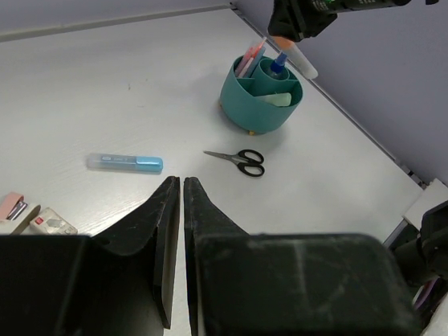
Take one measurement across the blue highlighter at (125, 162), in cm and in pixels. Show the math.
Real size: about 11.7 cm
Edge pixels: (86, 160), (162, 165)
Size in the image = sqrt((162 - 86)^2 + (165 - 160)^2) = 76 px
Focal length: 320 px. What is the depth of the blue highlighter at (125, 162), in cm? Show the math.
Distance from the camera = focal length * real size / size in the image = 320 * 11.7 / 76 = 49.3 cm
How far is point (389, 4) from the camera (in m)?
0.301
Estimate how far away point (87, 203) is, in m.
0.448
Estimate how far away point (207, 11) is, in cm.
89.1
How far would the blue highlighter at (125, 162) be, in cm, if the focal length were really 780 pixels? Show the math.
Distance from the camera = focal length * real size / size in the image = 780 * 11.7 / 76 = 120.1 cm
